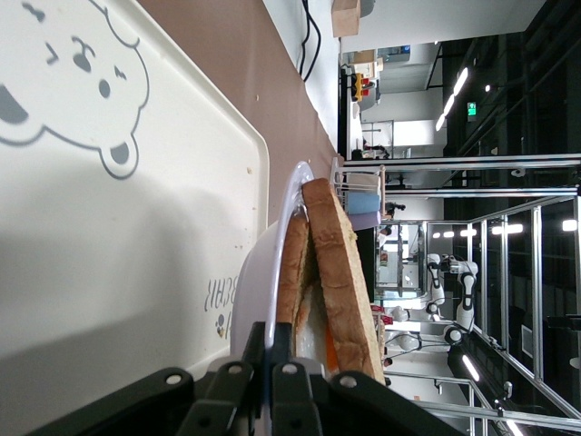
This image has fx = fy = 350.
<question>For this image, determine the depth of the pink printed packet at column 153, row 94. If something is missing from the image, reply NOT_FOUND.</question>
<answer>NOT_FOUND</answer>
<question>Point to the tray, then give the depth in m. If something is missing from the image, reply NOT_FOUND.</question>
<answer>column 109, row 255, 0.213 meters</answer>
